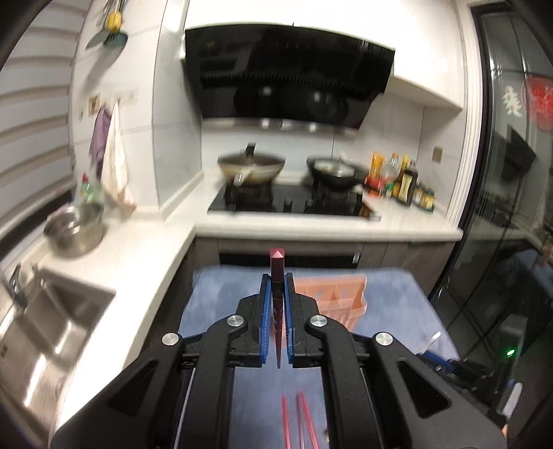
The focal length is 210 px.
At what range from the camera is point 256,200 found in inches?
37.76

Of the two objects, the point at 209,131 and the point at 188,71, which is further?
the point at 209,131

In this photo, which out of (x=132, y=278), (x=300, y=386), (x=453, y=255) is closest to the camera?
(x=300, y=386)

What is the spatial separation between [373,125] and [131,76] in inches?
50.79

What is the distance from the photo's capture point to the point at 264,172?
880 mm

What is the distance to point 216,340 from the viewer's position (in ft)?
0.22

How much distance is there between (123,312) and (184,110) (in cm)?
86.6

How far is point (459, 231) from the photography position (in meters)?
0.85

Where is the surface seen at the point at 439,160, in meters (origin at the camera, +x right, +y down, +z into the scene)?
(1.008, -0.400, 0.993)

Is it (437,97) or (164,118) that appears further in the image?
(437,97)

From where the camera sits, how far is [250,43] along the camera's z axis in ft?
1.99

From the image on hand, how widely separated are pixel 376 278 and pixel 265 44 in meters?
0.95

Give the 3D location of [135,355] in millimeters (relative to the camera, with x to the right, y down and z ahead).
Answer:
(-282, 261, 294)

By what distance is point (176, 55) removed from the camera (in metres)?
0.58

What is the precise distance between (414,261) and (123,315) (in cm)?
116.3

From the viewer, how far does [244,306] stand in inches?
3.63

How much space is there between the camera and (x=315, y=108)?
0.98m
